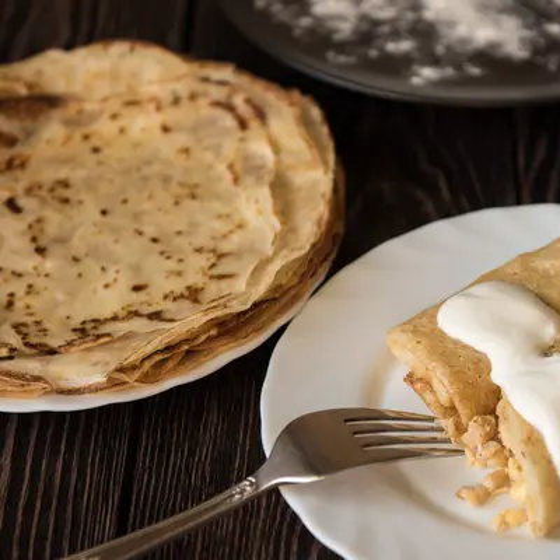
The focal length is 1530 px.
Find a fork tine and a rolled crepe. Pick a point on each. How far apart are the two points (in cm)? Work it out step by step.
Fork tine: at (401, 440), depth ≈ 55.3 cm
Rolled crepe: at (555, 282), depth ≈ 60.5 cm
Difference in the image plane ≈ 8.3 cm
Depth difference = 60.5 - 55.3 = 5.2 cm
Straight-line distance = √(difference in the image plane² + depth difference²) = √(8.3² + 5.2²) = 9.8 cm
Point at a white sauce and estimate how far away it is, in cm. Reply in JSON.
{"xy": [549, 394], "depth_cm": 54.1}
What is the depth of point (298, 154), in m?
0.673
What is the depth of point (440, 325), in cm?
58.3
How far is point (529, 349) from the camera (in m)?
0.565
